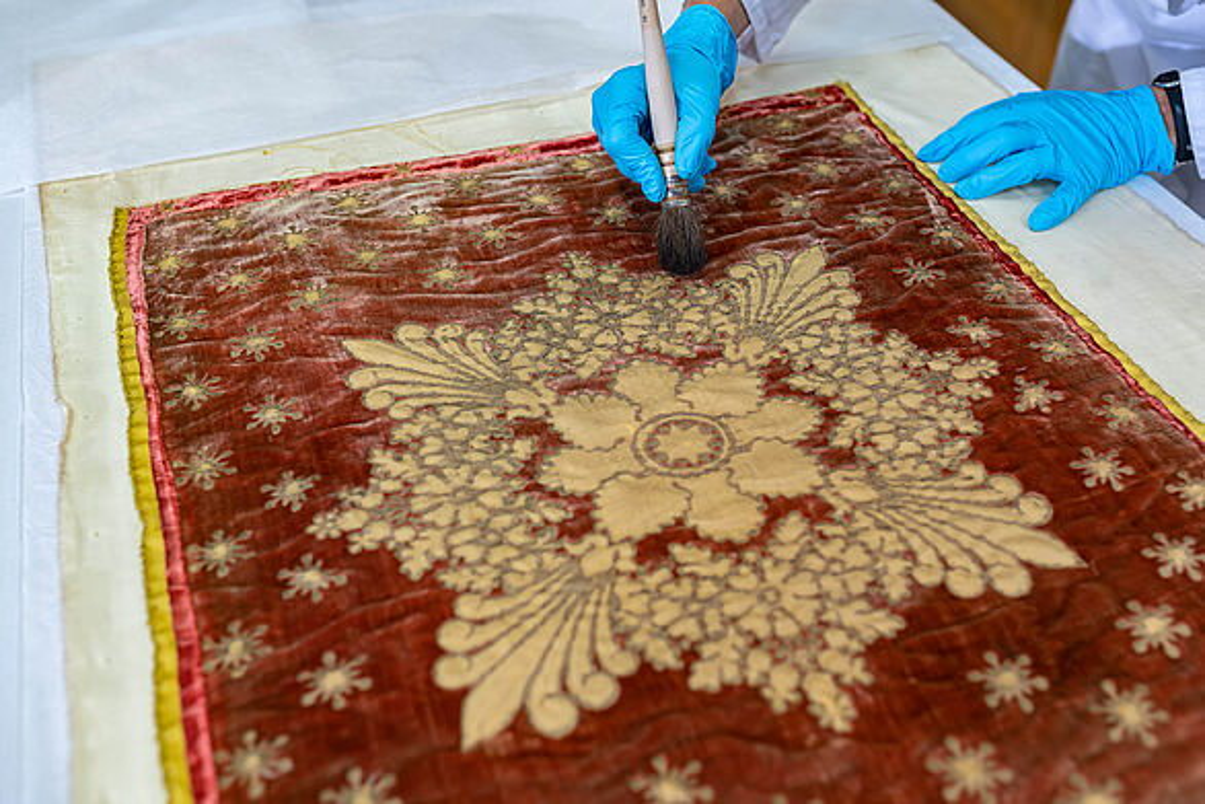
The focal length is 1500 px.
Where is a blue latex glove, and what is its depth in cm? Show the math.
Location: (1055, 147)
Opposite edges: (920, 157), (1166, 134)
Apparent size = √((1166 − 920)² + (157 − 134)²) = 247 px
Actual size ≈ 18.2 cm
Distance from the camera = focal length × actual size ÷ apparent size = 1500 × 18.2 ÷ 247 = 110.5 cm
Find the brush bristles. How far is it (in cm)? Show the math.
Location: (679, 239)
Opposite edges: (673, 204), (685, 274)
Apparent size = √((685 − 673)² + (274 − 204)²) = 71 px
Actual size ≈ 4.8 cm
Distance from the camera = focal length × actual size ÷ apparent size = 1500 × 4.8 ÷ 71 = 101.4 cm
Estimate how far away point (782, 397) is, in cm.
92.0
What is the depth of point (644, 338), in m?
0.96
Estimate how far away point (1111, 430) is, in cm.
89.1
